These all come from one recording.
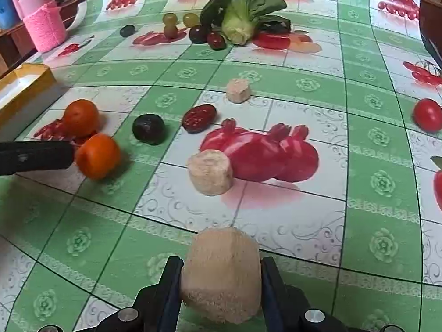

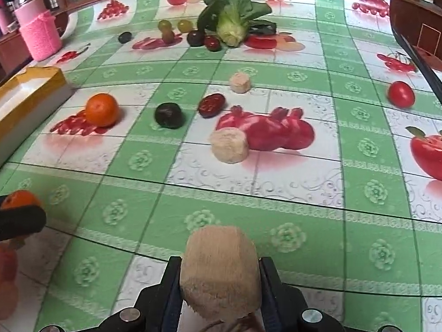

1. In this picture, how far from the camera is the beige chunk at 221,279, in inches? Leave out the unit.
3.9
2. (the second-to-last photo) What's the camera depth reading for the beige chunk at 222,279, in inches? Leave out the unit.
3.9
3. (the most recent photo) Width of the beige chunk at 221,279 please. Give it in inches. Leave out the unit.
1.3
